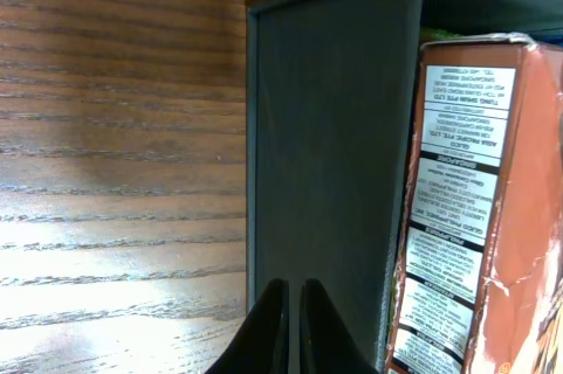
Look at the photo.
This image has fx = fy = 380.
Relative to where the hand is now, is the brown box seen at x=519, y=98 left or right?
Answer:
right
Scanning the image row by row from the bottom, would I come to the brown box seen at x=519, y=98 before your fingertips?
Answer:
no
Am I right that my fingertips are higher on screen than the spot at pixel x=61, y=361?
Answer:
yes
